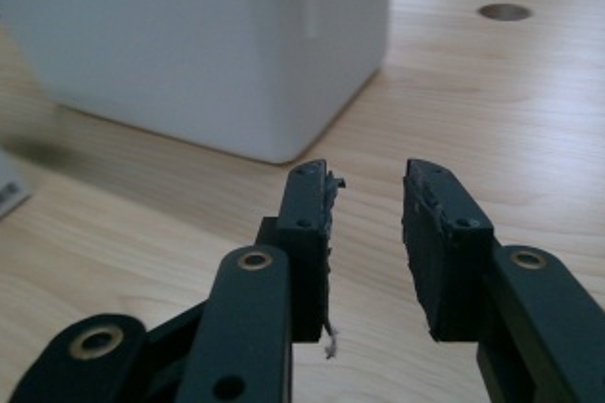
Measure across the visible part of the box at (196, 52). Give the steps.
Physical size: about 24.4 cm
Edges: (24, 52), (385, 52)
Size in pixels = 385 - 24 = 361 px
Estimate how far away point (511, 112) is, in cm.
26.4
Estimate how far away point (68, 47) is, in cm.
25.0
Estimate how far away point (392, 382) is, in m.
0.14
